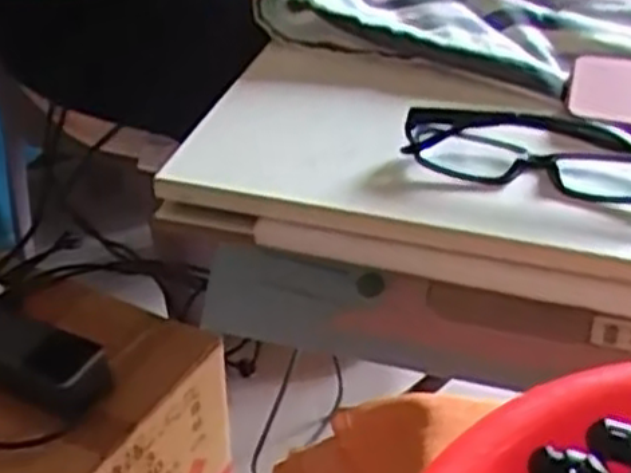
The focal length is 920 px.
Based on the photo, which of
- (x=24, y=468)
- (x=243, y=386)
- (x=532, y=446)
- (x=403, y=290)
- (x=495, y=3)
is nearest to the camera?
(x=532, y=446)

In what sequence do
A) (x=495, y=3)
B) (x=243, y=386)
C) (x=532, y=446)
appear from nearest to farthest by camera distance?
(x=532, y=446)
(x=495, y=3)
(x=243, y=386)

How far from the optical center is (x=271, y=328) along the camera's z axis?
0.579 meters

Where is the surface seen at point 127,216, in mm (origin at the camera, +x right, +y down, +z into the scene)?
(-289, -31, 1406)

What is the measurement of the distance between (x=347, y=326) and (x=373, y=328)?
16 millimetres

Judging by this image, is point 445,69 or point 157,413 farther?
point 157,413

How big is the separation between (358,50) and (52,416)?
396mm

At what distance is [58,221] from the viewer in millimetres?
976

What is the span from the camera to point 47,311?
894 millimetres

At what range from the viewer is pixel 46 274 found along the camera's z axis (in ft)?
3.042

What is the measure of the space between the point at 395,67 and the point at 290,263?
151 mm

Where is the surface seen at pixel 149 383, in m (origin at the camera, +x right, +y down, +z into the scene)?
(-0.146, 0.129, 0.803)

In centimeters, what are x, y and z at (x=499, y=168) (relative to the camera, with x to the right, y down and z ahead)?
(9.5, -3.6, 48.2)

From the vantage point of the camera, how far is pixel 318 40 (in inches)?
24.39

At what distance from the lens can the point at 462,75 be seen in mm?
594

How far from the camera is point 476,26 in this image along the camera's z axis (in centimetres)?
59.4

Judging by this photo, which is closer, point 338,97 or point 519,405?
point 519,405

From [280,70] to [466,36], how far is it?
123 mm

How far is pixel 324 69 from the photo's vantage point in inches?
24.15

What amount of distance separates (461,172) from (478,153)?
0.043 feet

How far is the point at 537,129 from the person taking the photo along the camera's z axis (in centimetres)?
48.9

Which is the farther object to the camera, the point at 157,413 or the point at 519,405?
the point at 157,413

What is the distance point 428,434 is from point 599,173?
0.179 meters
